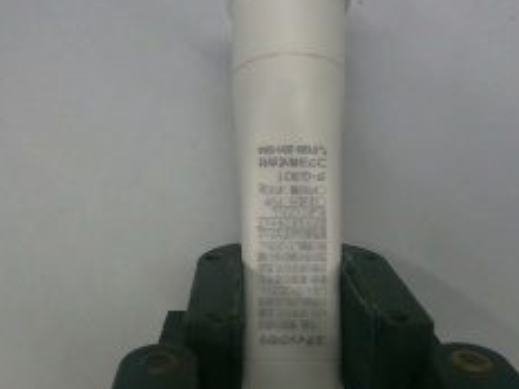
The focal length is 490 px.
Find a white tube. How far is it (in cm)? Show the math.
Location: (287, 19)
Edge pixels: (242, 205), (338, 205)
Size in pixels = 338 - 242 = 96 px
Actual size ≈ 1.6 cm
Distance from the camera = focal length × actual size / size in pixels = 490 × 1.6 / 96 = 8.2 cm
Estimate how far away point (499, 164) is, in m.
0.111
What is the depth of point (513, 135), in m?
0.111
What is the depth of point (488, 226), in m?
0.109
